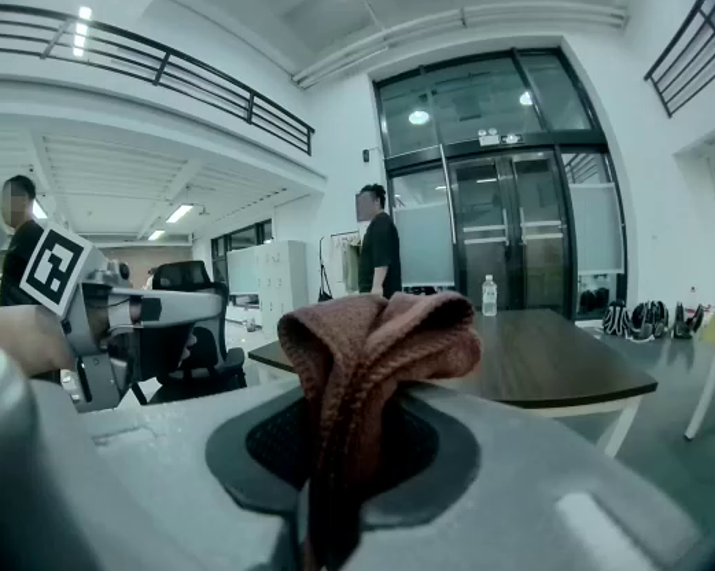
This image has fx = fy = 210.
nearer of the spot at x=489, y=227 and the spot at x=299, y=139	The spot at x=489, y=227.
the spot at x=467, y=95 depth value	2.28 m.
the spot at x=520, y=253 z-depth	2.35 m.
